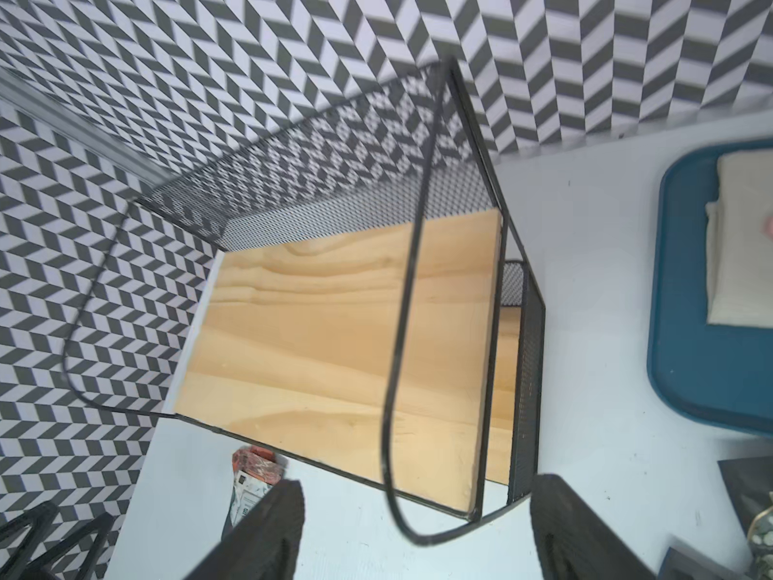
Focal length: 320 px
Operator: What forward advance puts the fingertips level with the blue tray near (744, 379)? Tell me briefly.
Robot: Around 13.2 cm forward.
Operator: Given the gripper's current pointing direction, how far ahead of the fingertips is the beige cloth near (769, 281)? Tell me briefly.
Robot: 16.7 cm from the fingertips.
Operator: Should the hand be moved left or right to match up with the beige cloth near (769, 281)? Tell me briefly.
Robot: For the beige cloth near (769, 281), it's right.
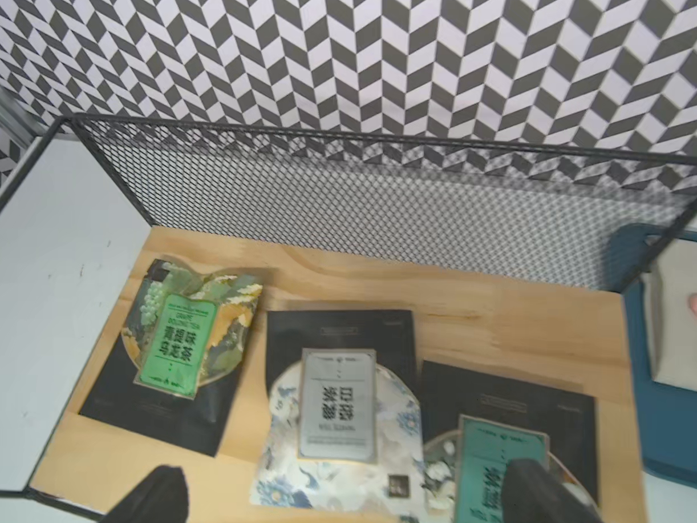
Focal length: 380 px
Operator: What forward advance puts the fingertips level with the blue tray near (692, 426)? Tell me briefly.
Robot: Around 17.1 cm forward.
Operator: Should the hand be moved left or right to match up with the blue tray near (692, 426)? Tell me briefly.
Robot: For the blue tray near (692, 426), it's right.
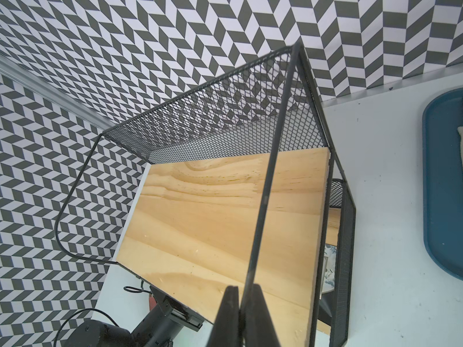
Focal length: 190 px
Operator: What forward advance puts the fingertips level with the blue tray near (450, 236)? Tell me briefly.
Robot: Around 11.1 cm forward.
Operator: Should the hand be moved left or right to match up with the blue tray near (450, 236)? Tell me briefly.
Robot: For the blue tray near (450, 236), it's right.
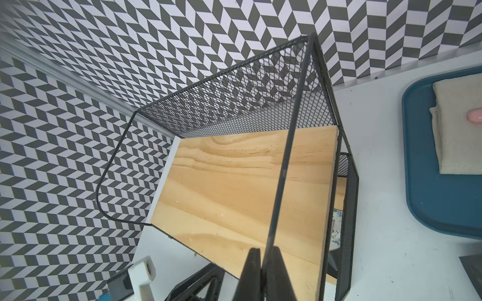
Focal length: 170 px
Operator: What forward advance puts the fingertips level with the blue tray near (444, 198)? Tell me briefly.
Robot: Around 12.2 cm forward.
Operator: Should the hand be moved left or right to match up with the blue tray near (444, 198)? Tell me briefly.
Robot: For the blue tray near (444, 198), it's right.
